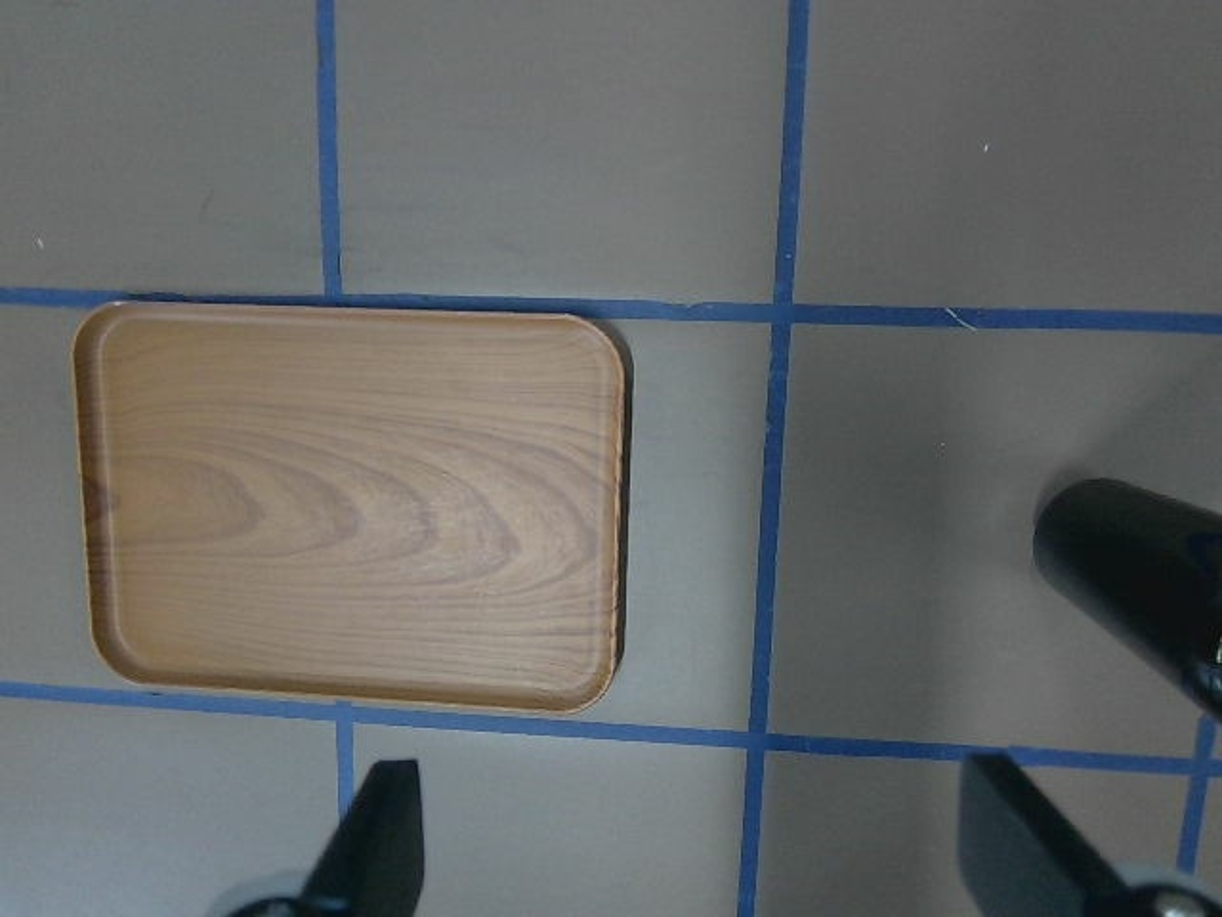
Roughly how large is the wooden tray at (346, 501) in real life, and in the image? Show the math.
Actual size ~ 31.0 cm
Opposite edges: (85, 497), (620, 515)
Apparent size = sqrt((620 - 85)**2 + (515 - 497)**2) = 535 px
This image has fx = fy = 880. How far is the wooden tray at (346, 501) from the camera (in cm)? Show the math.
Distance = focal length * actual size / apparent size = 880 * 31.0 / 535 = 51.0 cm
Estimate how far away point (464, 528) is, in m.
0.494
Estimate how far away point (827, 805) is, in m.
0.504
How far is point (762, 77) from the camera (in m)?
0.442
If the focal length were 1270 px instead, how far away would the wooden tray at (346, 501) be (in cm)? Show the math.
Distance = focal length * actual size / apparent size = 1270 * 31.0 / 535 = 73.6 cm
